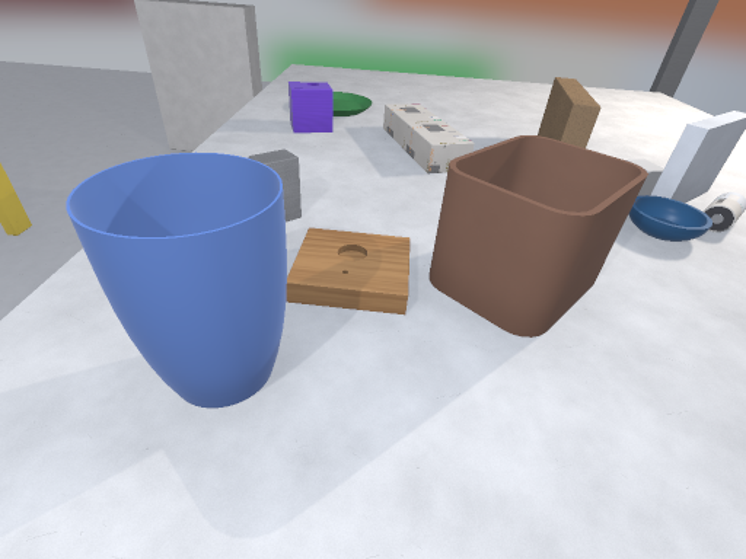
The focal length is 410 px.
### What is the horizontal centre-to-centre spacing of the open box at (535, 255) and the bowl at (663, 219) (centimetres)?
about 23.1 cm

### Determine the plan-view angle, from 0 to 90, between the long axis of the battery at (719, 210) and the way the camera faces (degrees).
about 45°

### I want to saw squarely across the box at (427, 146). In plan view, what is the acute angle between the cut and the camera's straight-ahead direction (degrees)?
about 73°

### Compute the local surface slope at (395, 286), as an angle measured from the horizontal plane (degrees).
about 1°

